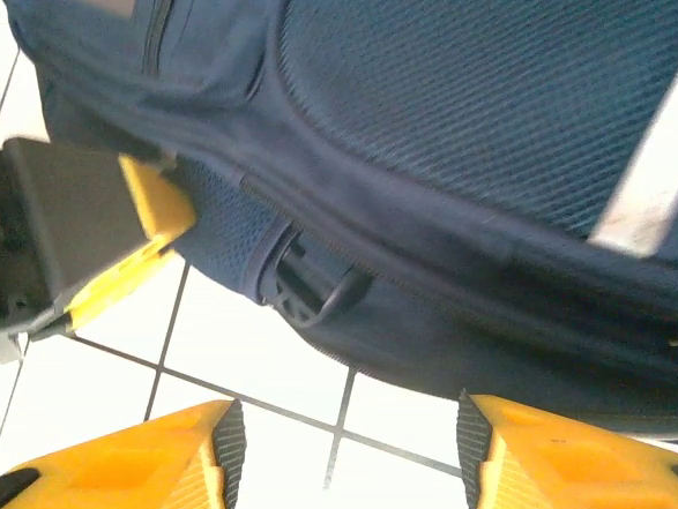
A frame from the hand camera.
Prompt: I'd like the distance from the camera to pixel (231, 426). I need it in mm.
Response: Approximately 87 mm.

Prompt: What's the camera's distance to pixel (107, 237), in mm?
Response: Depth: 155 mm.

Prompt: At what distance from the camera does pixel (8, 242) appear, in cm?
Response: 14.5 cm from the camera.

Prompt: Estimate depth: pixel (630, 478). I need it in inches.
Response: Around 2.4 in.

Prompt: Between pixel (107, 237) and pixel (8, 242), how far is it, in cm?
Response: My estimate is 2.9 cm.

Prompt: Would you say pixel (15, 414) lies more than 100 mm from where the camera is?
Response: yep

